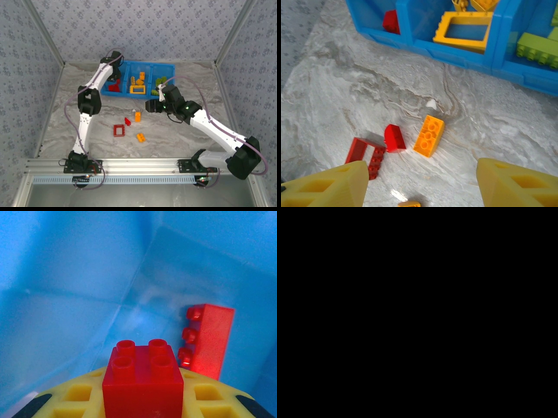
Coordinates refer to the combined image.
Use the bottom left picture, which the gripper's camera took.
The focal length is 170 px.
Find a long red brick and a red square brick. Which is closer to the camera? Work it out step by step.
Long red brick: at (208, 340), depth ≈ 10.7 cm
Red square brick: at (142, 379), depth ≈ 5.7 cm
Comparison: 5.7 < 10.7
Answer: red square brick
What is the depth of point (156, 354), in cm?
7.3
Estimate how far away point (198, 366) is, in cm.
10.8
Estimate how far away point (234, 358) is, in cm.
13.5
